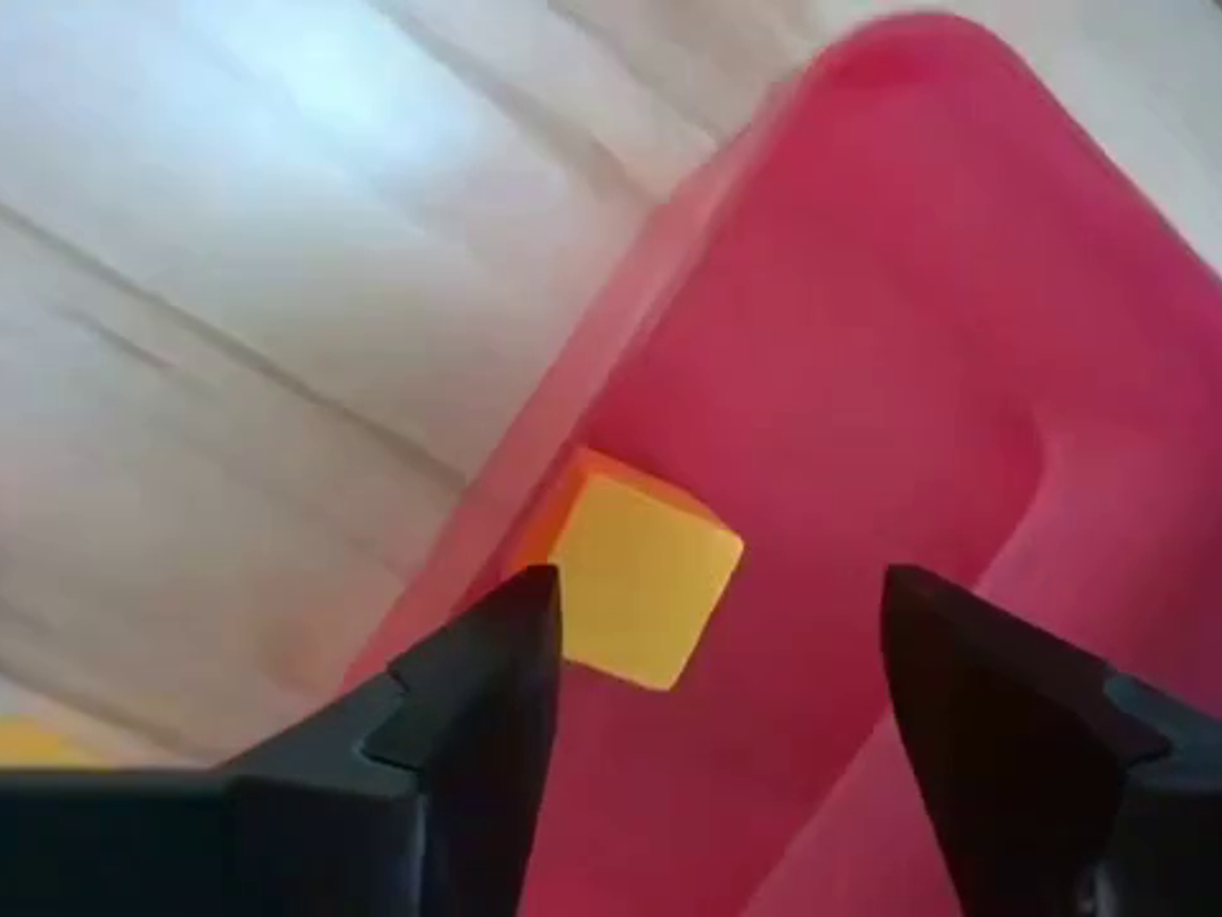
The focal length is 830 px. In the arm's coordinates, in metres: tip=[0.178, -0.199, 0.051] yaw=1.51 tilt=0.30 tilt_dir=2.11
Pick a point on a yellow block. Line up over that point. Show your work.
Yellow block: pixel (635, 602)
Spot straight below the gripper: (665, 543)
Error right in the picture ≈ -0.005 m
Error up in the picture ≈ -0.009 m
Picture right, in the arm's axes = (cos(yaw), sin(yaw)) = (cos(1.51), sin(1.51)) = (0.061, 0.998)
Picture up, in the arm's axes = (-sin(yaw), cos(yaw)) = (-0.998, 0.061)
Move = error right · picture right + error up · picture up = -0.005 · (0.061, 0.998) + (-0.009) · (-0.998, 0.061) = (0.009, -0.006) m
New position = tip + move = (0.178, -0.199) + (0.009, -0.006) = (0.187, -0.205) m
Length of the move = √(0.009² + (-0.006)²) = 0.011 m
Lined up before the move (within 0.02 m)? 0.011 < 0.02, so yes
